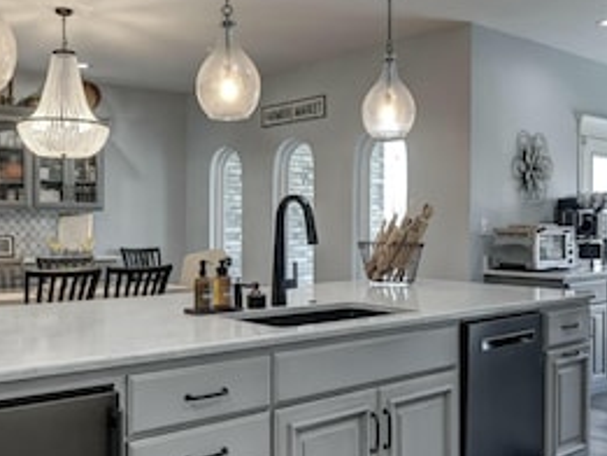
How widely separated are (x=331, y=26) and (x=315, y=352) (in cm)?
341

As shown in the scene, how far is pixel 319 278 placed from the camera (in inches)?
250

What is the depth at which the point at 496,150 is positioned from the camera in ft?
17.2

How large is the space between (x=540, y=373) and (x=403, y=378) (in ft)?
3.08

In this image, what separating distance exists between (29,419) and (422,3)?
3.77 metres

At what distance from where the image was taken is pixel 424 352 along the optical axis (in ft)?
8.68

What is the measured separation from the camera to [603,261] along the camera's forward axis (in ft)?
19.2

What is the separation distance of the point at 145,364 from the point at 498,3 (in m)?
3.69

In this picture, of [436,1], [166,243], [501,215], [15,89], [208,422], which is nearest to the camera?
[208,422]

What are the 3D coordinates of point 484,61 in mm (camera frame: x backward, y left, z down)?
(-5155, -1315, -1222)

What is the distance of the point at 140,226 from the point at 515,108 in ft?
13.2

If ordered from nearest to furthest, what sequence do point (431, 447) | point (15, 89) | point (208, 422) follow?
point (208, 422)
point (431, 447)
point (15, 89)

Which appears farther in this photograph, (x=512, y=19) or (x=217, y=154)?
(x=217, y=154)

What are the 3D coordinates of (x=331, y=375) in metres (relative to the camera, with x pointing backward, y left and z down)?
(-2.30, -0.09, 0.48)

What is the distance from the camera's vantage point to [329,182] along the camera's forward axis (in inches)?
241

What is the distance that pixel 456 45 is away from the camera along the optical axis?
5.11m

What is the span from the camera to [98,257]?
675 centimetres

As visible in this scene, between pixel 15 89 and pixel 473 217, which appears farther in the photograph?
pixel 15 89

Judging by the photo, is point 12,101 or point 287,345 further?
point 12,101

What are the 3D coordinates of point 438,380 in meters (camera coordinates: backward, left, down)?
(-2.70, -0.51, 0.58)

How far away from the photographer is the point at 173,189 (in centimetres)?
761

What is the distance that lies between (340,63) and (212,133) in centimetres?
194

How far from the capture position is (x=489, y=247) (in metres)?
5.22
